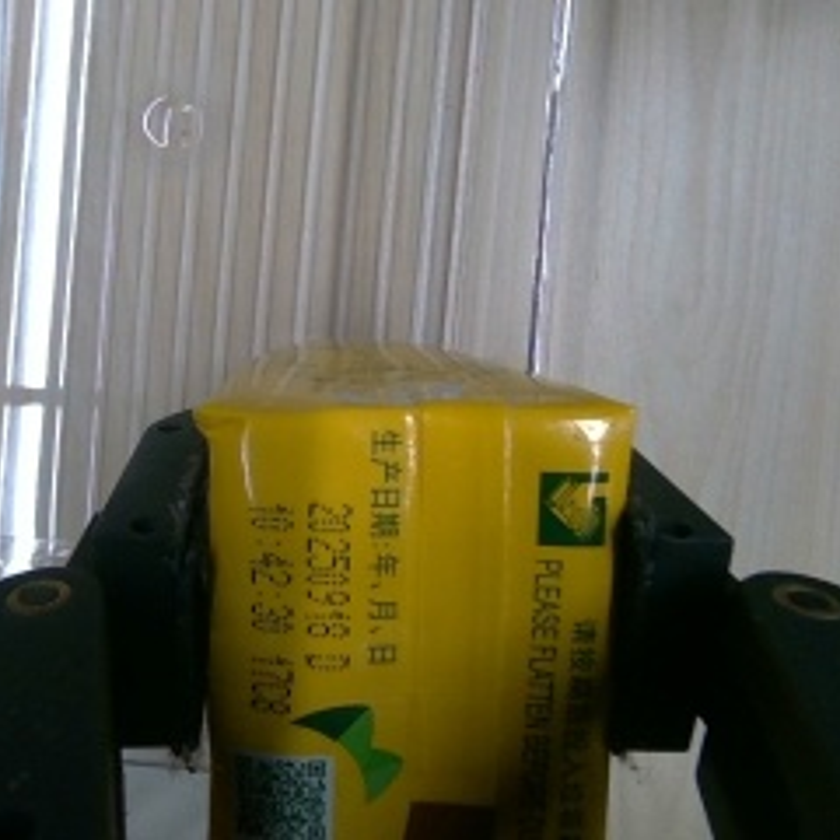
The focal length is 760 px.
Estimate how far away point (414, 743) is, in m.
0.08
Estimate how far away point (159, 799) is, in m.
0.20
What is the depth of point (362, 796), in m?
0.08
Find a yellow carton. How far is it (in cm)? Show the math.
Pixel: (418, 470)
Opposite edges: (215, 593), (607, 593)
Size in pixels = 607 - 215 = 392 px
Real size ≈ 3.9 cm
Depth = focal length × real size / size in pixels = 760 × 3.9 / 392 = 7.6 cm
